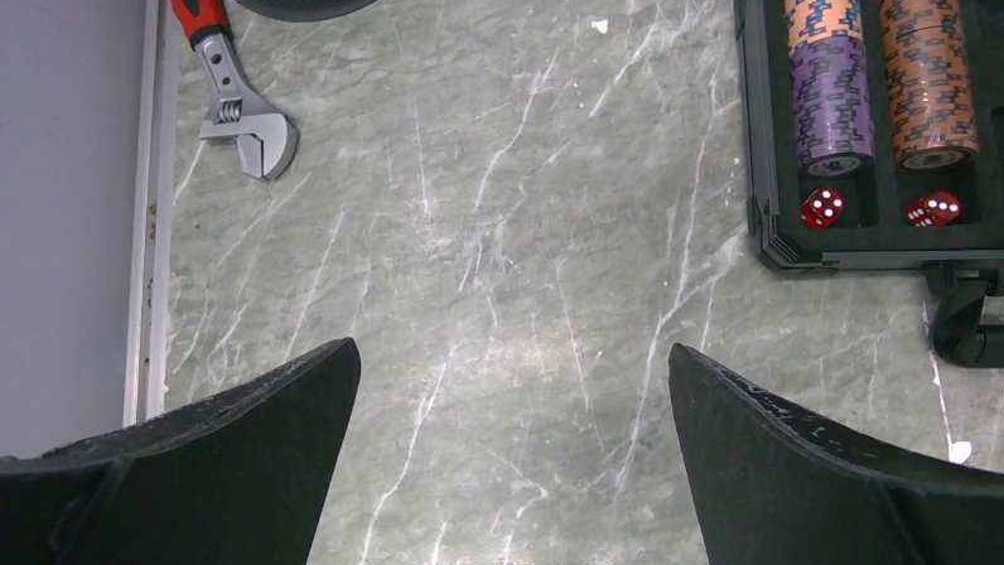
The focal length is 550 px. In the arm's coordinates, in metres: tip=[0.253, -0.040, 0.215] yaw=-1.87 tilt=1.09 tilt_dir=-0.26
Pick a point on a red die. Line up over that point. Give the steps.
Red die: at (937, 208)
Spot straight below the gripper: (548, 383)
Offset right in the image ≈ 0.217 m
Offset up in the image ≈ 0.093 m
Image right, in the arm's axes = (cos(yaw), sin(yaw)) = (cos(-1.87), sin(-1.87)) = (-0.295, -0.956)
Image up, in the arm's axes = (-sin(yaw), cos(yaw)) = (0.956, -0.295)
Move = offset right * image right + offset up * image up = 0.217 * (-0.295, -0.956) + 0.093 * (0.956, -0.295) = (0.025, -0.235) m
Target = tip + move = (0.253, -0.040) + (0.025, -0.235) = (0.278, -0.275) m
Length of the move = sqrt(0.025^2 + (-0.235)^2) = 0.236 m
Lined up already (within 0.02 m)? 0.236 >= 0.02, so no
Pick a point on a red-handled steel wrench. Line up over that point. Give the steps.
Red-handled steel wrench: at (246, 122)
Spot straight below the gripper: (548, 383)
Offset right in the image ≈ -0.215 m
Offset up in the image ≈ 0.181 m
Image right, in the arm's axes = (cos(yaw), sin(yaw)) = (cos(-1.87), sin(-1.87)) = (-0.295, -0.956)
Image up, in the arm's axes = (-sin(yaw), cos(yaw)) = (0.956, -0.295)
Move = offset right * image right + offset up * image up = -0.215 * (-0.295, -0.956) + 0.181 * (0.956, -0.295) = (0.236, 0.152) m
Target = tip + move = (0.253, -0.040) + (0.236, 0.152) = (0.489, 0.112) m
Length of the move = sqrt(0.236^2 + 0.152^2) = 0.281 m
Lined up already (within 0.02 m)? 0.281 >= 0.02, so no
